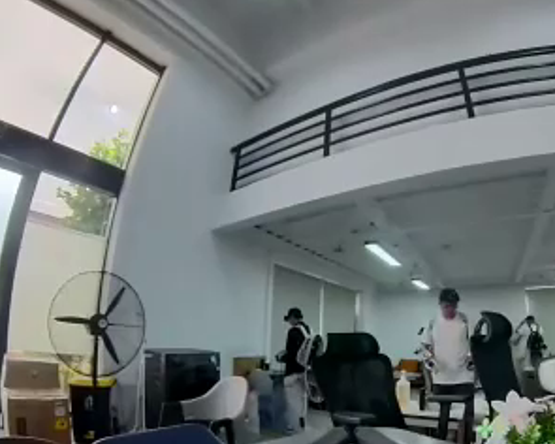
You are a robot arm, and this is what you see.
How far off is the spot at pixel (508,384) from whoever took this picture?
[1] 6.3 ft [2] 3.1 ft
-> 2
Find the depth of the spot at pixel (458,125).
[1] 2.1 ft [2] 6.7 ft [3] 3.7 ft [4] 12.1 ft
-> 2
Find the distance between the spot at pixel (458,125) and the spot at pixel (508,384).
[1] 6.6 ft [2] 13.0 ft
-> 1
distance camera the spot at pixel (303,174)
[1] 9.9 ft [2] 15.4 ft
-> 1
What distance is the spot at pixel (177,230) from the camera at?
[1] 23.1 ft [2] 11.4 ft
-> 2
The spot at pixel (537,102) is how far from the spot at pixel (177,230)?
[1] 12.9 ft [2] 6.3 ft [3] 4.4 ft [4] 9.0 ft
-> 1
For this image, is the camera closer to the spot at pixel (269,403) or not, when compared with the spot at pixel (418,245)?
[1] Yes [2] No
-> 1
Is the spot at pixel (537,102) in excess of 5 ft from the lens?
[1] No [2] Yes
-> 2
